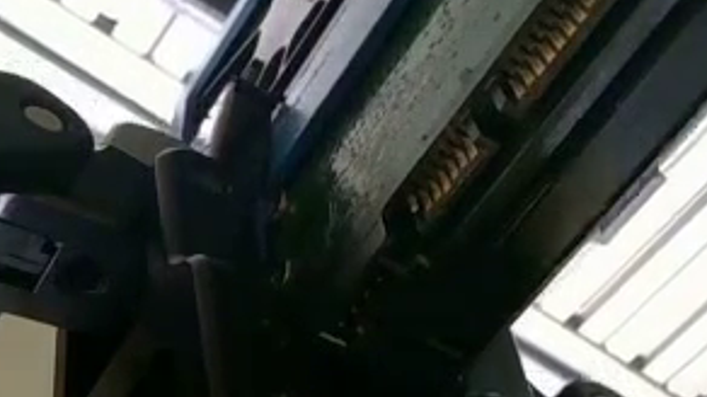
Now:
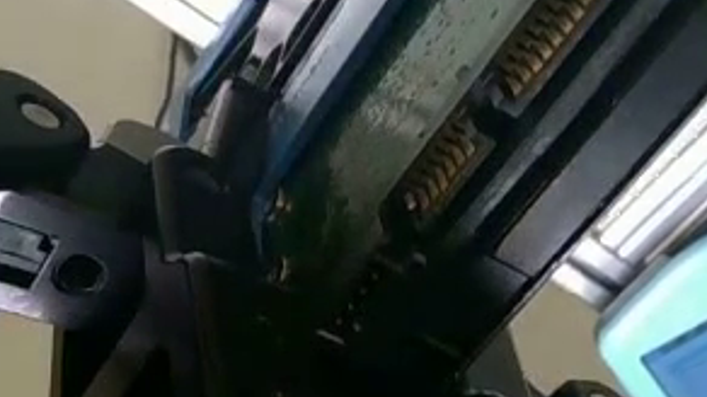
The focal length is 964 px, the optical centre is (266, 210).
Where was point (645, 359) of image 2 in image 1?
out of view
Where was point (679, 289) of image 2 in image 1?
out of view
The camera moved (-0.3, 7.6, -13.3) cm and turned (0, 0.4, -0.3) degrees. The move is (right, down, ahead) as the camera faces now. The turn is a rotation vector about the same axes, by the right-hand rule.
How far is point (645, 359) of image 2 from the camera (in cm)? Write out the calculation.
Match in image 1: out of view, so can't triangulate
Depth ≈ 57.4 cm
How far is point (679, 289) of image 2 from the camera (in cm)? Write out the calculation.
Match in image 1: out of view, so can't triangulate
Depth ≈ 54.6 cm
